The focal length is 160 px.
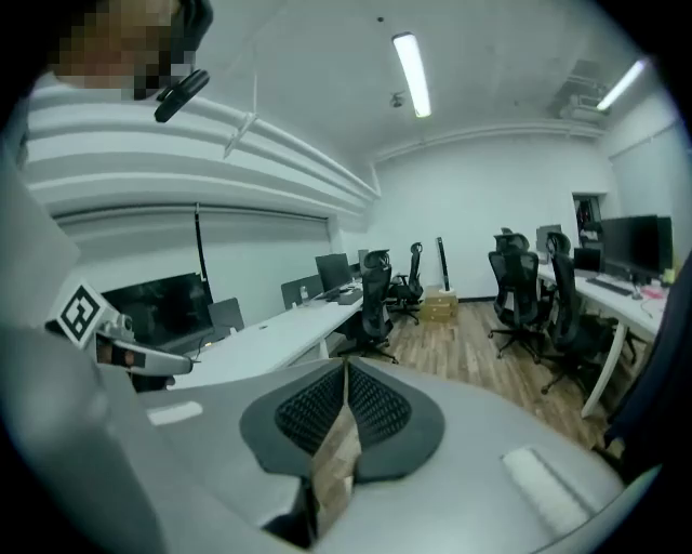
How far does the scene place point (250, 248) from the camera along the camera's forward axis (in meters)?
1.387

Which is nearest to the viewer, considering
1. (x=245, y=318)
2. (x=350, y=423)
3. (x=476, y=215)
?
(x=350, y=423)

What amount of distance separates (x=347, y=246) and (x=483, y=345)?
2235mm

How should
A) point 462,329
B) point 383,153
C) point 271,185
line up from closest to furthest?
point 271,185 → point 462,329 → point 383,153

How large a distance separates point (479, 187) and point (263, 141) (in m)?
3.107

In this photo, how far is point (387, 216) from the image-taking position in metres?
2.897

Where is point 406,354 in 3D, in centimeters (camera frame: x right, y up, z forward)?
(66.3, -85.0, 164.6)

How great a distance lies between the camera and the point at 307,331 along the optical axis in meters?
0.937

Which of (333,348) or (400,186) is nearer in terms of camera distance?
(333,348)

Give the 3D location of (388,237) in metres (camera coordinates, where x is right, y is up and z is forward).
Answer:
(0.804, 0.755, 2.968)

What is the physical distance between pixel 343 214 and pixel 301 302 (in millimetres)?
1640

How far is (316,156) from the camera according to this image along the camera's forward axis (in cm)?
117.1

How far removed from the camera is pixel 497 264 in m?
1.193

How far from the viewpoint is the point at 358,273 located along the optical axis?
272.3 cm

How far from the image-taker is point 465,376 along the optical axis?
1110 mm

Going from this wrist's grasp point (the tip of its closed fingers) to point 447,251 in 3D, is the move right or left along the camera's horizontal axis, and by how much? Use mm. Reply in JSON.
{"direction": "right", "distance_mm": 1743}

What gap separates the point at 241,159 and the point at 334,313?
1.490 metres

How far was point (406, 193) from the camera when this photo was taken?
8.697 ft

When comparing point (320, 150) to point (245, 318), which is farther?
point (320, 150)

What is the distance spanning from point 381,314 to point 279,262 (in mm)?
1164

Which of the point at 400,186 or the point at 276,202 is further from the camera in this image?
the point at 400,186

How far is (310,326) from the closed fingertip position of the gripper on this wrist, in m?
0.974

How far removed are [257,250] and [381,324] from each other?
4.481 ft

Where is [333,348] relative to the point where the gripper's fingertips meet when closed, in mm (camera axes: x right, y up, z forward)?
(-154, -874, 1904)

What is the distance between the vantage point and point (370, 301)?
1.415m

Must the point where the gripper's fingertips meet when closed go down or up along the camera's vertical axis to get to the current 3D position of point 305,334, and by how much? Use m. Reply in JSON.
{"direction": "down", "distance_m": 0.279}

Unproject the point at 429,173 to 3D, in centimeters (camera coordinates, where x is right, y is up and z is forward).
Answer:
(145.6, 180.7, 237.1)
